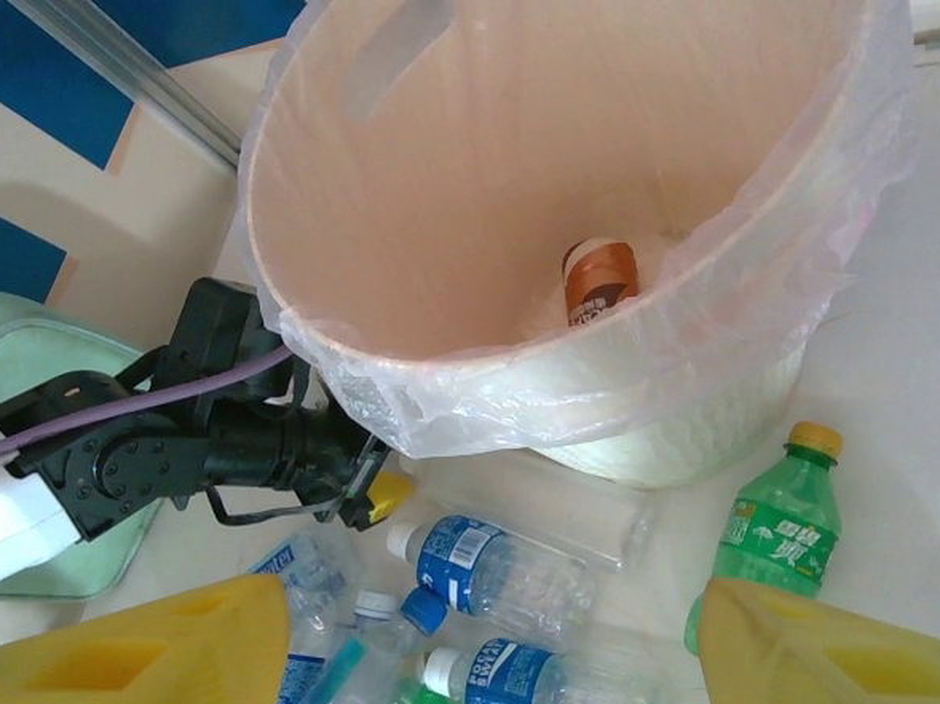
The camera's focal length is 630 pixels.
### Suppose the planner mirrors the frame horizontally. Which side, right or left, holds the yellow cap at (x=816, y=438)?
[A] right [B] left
[B] left

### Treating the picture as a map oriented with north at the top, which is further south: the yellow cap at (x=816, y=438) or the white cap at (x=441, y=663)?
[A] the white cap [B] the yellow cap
[A] the white cap

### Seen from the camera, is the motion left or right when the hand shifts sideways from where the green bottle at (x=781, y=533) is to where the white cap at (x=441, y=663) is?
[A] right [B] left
[B] left

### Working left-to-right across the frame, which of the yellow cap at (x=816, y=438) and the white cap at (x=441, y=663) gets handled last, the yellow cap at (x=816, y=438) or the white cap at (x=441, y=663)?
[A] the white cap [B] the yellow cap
[B] the yellow cap

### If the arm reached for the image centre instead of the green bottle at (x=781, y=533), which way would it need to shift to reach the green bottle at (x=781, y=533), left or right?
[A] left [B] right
[B] right

